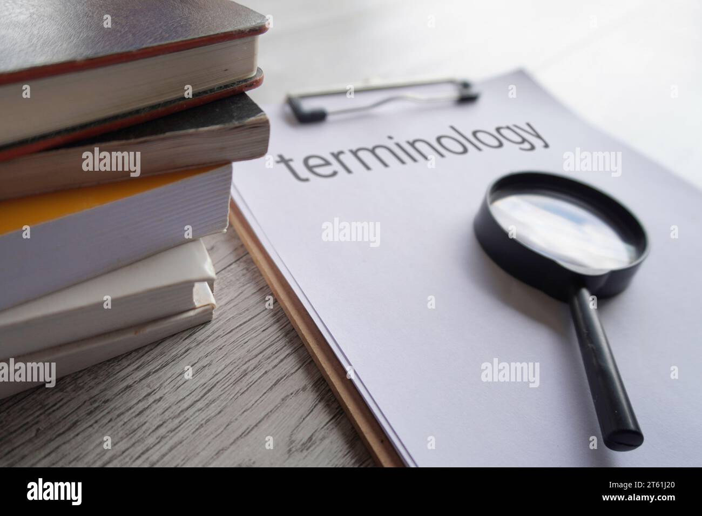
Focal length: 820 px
The range from the camera to the magnifying glass is 36.7 cm.
The black magnifying glass rim appears at a camera distance of 37.1 cm.
Along the camera's viewing axis, the clipboard at 285,288 is 37.6 cm out.
By my estimate, point 599,165 is 49.1 cm from the camera.
Of the two, the black magnifying glass handle and the metal clip on clipboard at 325,112, the farther is the metal clip on clipboard.
